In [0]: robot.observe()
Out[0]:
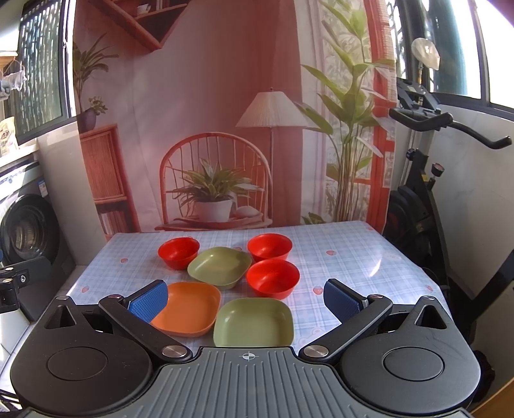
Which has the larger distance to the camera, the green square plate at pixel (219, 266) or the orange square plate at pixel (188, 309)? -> green square plate
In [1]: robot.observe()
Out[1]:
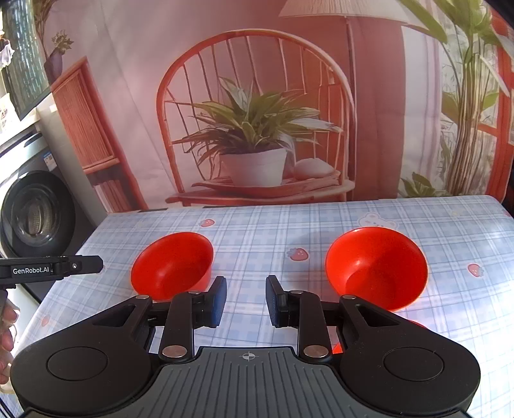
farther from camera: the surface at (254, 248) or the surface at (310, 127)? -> surface at (310, 127)
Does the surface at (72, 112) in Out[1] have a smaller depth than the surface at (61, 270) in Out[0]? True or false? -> True
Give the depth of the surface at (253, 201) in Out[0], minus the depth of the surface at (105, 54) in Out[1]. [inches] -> 21.0
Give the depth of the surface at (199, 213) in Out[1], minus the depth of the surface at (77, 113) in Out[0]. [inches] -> -9.0
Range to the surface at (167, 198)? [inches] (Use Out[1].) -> 24.2
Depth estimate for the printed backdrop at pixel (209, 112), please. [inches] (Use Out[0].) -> 28.9
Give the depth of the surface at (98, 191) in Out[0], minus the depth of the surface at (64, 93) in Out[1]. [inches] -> 16.7
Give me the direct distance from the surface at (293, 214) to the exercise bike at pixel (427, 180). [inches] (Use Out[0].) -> 23.0
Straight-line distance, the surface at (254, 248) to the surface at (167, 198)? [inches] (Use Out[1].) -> 13.9
